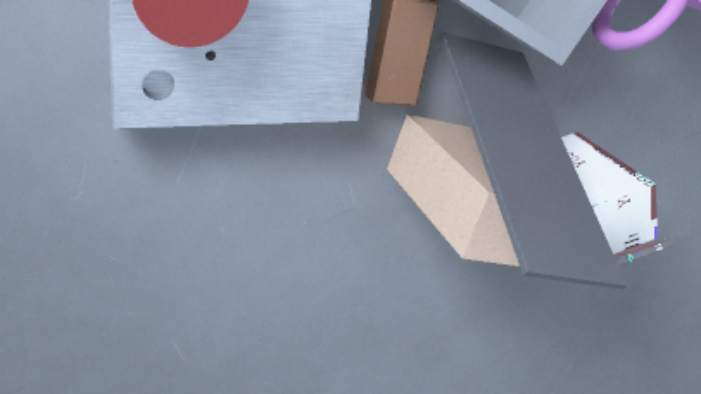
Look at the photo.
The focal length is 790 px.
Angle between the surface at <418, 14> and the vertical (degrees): 90 deg
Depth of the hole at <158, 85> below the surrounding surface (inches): 0.4 inches
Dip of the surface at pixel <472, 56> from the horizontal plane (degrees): 65 deg
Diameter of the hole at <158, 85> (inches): 0.7 inches
